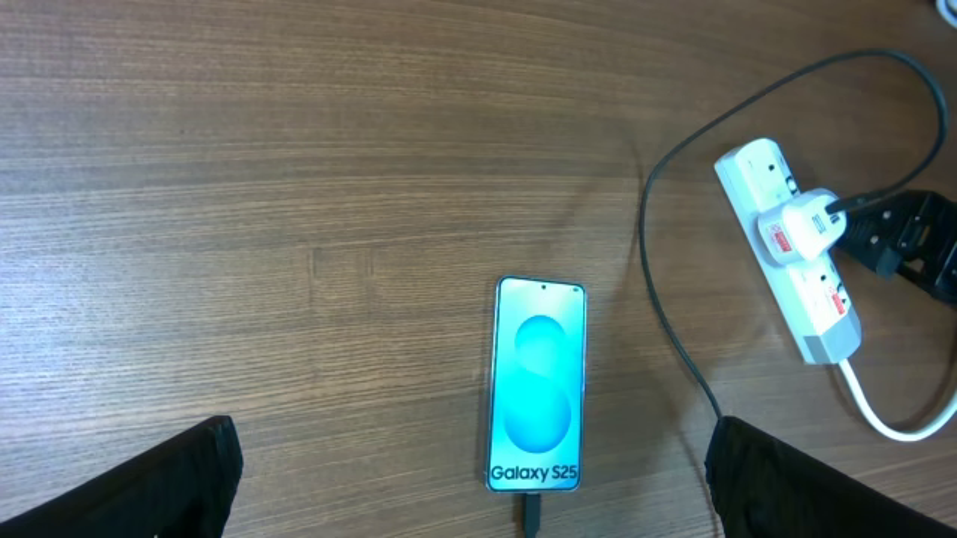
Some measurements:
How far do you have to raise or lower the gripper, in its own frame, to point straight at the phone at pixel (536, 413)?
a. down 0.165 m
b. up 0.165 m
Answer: a
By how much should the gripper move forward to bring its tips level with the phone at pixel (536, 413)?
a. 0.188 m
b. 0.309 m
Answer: a
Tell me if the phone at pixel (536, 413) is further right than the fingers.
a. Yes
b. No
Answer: a
